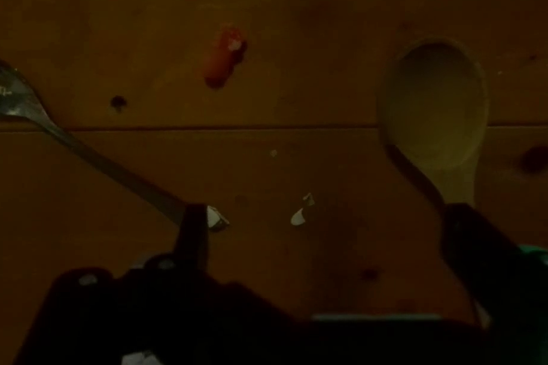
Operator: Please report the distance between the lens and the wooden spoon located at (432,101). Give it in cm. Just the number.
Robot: 23.8
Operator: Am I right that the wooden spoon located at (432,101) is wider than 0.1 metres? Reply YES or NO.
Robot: NO
